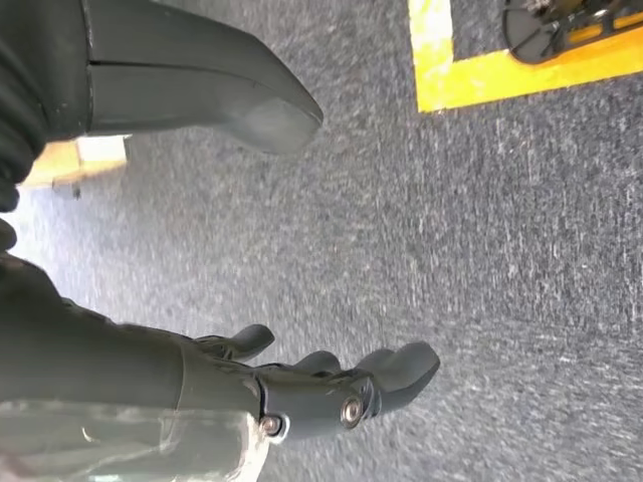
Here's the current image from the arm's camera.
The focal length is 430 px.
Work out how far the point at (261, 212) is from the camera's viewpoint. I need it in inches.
approx. 41.5 in
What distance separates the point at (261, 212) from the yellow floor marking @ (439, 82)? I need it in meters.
approx. 0.526 m
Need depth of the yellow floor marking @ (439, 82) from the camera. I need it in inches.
approx. 27.0 in
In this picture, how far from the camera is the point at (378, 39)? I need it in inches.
approx. 29.2 in
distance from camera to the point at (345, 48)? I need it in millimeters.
approx. 790 mm
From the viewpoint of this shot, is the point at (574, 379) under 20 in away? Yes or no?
no
